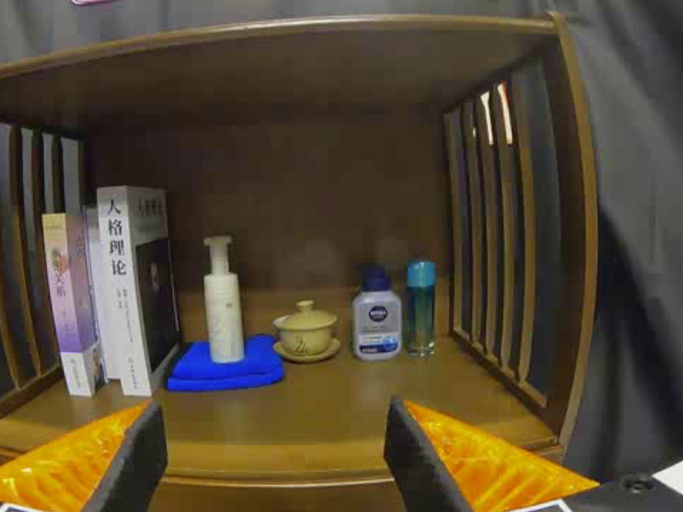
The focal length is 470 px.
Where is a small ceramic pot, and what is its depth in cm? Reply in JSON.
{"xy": [305, 328], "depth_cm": 55.4}
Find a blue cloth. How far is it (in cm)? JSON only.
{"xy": [197, 374], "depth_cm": 49.7}
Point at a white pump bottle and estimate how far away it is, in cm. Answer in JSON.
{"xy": [223, 281], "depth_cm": 55.6}
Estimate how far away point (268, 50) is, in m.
0.339
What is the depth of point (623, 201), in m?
0.888
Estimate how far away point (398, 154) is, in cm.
64.4
